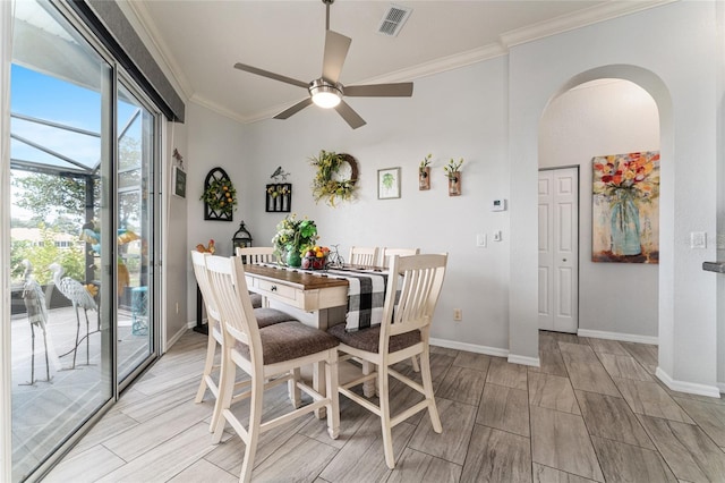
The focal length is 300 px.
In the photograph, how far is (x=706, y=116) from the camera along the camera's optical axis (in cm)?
203

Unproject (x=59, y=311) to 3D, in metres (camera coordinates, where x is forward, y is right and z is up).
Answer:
(1.56, -1.60, -0.37)

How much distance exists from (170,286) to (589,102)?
191 inches

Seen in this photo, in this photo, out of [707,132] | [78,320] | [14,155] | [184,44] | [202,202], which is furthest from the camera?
[202,202]

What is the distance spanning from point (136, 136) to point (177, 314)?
69.9 inches

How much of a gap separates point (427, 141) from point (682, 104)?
1854 millimetres

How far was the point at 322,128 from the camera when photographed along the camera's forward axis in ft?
12.1

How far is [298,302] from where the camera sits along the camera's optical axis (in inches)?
56.7

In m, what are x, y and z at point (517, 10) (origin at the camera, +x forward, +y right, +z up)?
(2.26, 1.18, 1.76)

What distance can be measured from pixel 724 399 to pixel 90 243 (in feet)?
13.6

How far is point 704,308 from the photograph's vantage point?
2.04 meters

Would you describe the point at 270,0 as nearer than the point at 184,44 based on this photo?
Yes

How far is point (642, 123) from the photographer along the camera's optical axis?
3084 mm

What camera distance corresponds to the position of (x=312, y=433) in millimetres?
1641

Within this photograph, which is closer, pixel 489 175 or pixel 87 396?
pixel 87 396

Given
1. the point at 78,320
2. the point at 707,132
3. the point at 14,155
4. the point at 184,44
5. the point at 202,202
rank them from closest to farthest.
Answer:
the point at 14,155
the point at 78,320
the point at 707,132
the point at 184,44
the point at 202,202

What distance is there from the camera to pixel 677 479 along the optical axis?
4.33ft

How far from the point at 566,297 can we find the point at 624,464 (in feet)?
7.47

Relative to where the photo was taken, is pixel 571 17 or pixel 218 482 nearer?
pixel 218 482

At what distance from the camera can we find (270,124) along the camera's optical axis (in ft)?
13.4

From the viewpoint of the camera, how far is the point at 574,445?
1.54 m

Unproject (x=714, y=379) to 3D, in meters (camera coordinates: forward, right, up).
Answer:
(2.01, 2.39, -0.94)

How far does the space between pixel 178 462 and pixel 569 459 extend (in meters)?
1.89
